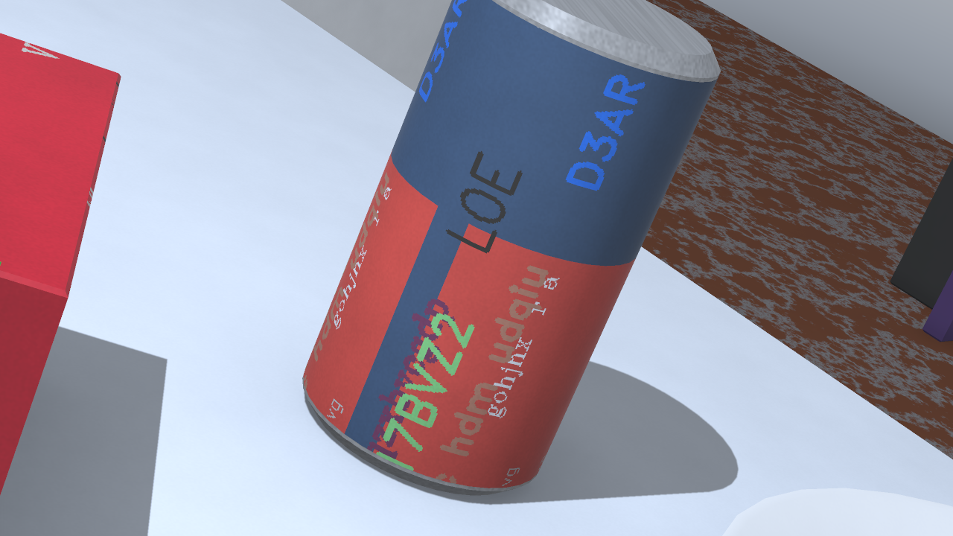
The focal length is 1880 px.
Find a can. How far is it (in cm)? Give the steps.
Position in the image: (504, 234)
Edge pixels: (382, 175), (623, 284)
Span in the image = sqrt((623 - 382)**2 + (284 - 175)**2) = 265 px
Actual span ~ 6.4 cm
Depth = focal length * actual span / span in the image = 1880 * 6.4 / 265 = 45.4 cm
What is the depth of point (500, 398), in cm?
45.1
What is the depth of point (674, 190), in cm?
359.2
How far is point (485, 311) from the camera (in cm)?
44.1
